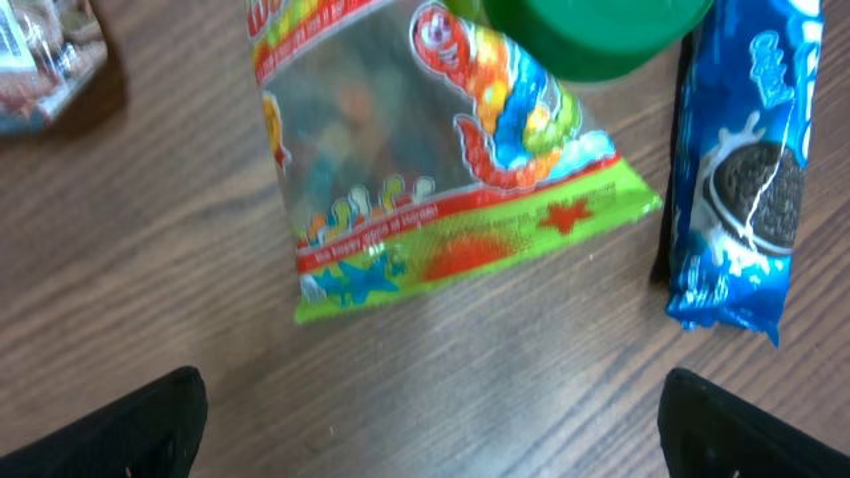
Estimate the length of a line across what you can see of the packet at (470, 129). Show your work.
Actual span ≈ 10.9 cm
Endpoints: (278, 161), (586, 110)
Apparent span = sqrt((586 - 278)^2 + (161 - 110)^2) = 312 px
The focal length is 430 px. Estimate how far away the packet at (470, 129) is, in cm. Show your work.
Distance from the camera = focal length * actual span / apparent span = 430 * 10.9 / 312 = 15.0 cm
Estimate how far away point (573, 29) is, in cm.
11.6
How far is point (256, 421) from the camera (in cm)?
18.8
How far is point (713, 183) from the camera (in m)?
0.183
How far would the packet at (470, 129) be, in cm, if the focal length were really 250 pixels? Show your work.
Distance from the camera = focal length * actual span / apparent span = 250 * 10.9 / 312 = 8.7 cm
